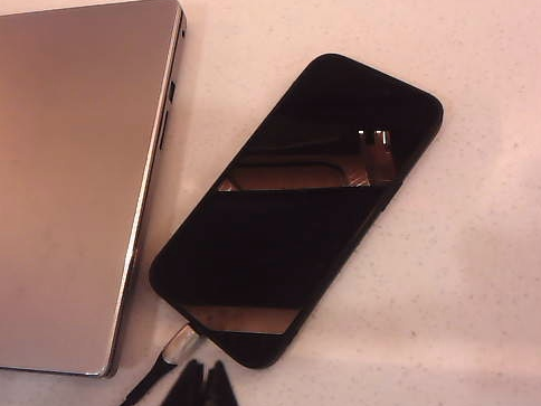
Width of the phone greater than 11 cm?
no
How far is the phone from me, looking through this camera? [centimetres]
about 25.5 cm
Report the longest visible dimension of the phone. [centimetres]
about 16.4 cm
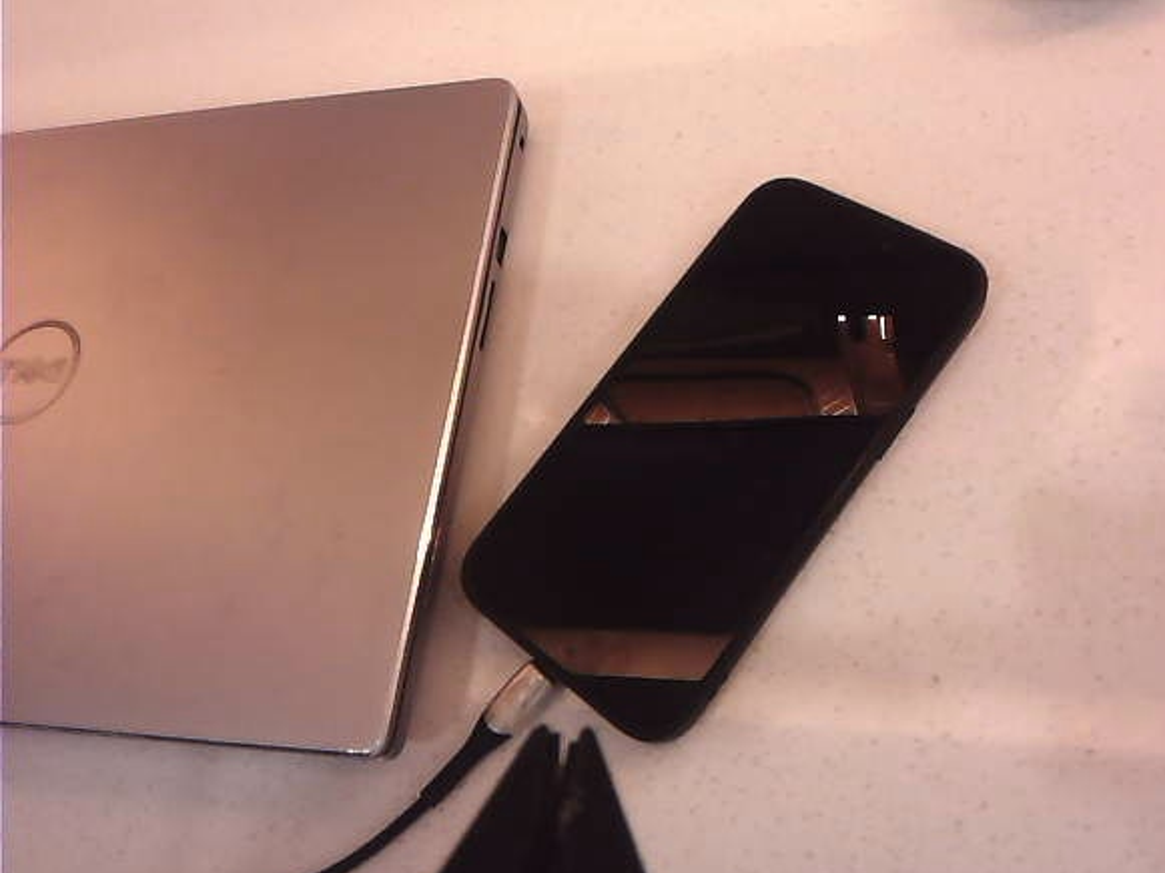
How far is the phone from me, looking through this camera? [centimetres]
about 25.5 cm
